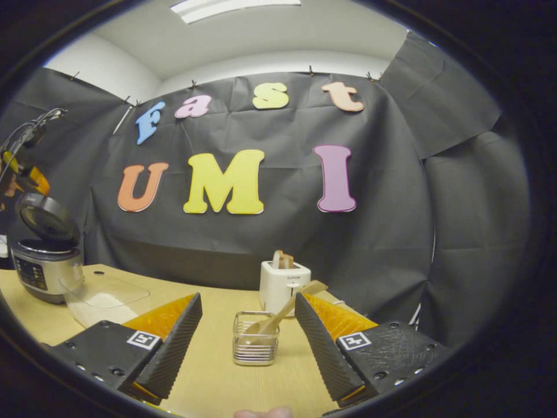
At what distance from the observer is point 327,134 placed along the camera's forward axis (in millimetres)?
807

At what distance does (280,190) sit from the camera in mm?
764

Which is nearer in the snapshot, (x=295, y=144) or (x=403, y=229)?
(x=403, y=229)

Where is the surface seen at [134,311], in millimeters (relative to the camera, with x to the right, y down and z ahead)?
(-395, 324, 346)

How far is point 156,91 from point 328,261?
2.138m

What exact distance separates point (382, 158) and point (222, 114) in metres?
0.843

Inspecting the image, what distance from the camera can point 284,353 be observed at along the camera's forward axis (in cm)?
27.3

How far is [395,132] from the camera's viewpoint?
0.772m

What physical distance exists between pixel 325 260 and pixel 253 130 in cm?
73.3

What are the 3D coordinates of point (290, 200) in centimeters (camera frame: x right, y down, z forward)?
(5.0, -4.1, 74.8)

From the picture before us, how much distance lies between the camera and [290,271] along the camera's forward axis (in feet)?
1.615

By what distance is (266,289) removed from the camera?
512 mm

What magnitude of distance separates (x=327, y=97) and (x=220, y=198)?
0.840m

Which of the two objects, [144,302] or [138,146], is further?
[138,146]

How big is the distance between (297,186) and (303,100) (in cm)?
57.9

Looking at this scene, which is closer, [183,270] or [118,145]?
[183,270]

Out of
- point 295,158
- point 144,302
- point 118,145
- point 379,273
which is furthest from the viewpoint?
point 118,145

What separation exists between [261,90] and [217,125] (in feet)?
1.238

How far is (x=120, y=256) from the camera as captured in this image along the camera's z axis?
2.426ft

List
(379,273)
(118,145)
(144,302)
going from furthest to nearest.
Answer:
(118,145) → (379,273) → (144,302)

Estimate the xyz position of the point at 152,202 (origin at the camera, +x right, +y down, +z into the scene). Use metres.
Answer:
(-0.617, -0.050, 0.800)

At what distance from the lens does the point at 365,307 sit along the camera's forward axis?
0.625 metres

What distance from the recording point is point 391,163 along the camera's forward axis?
0.744m
